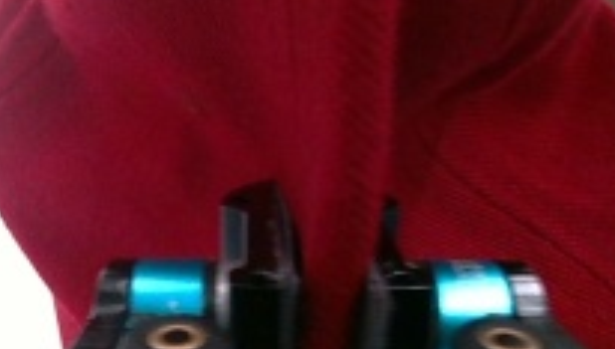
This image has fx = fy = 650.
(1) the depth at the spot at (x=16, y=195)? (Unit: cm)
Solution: It's roughly 13.5 cm from the lens.
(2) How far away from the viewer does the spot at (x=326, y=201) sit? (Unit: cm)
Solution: Roughly 8.7 cm.
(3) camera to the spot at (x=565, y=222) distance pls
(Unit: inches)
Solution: Around 4.7 in.
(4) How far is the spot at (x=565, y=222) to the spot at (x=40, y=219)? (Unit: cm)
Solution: roughly 10.4 cm
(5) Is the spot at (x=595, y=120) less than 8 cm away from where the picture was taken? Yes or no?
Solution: no
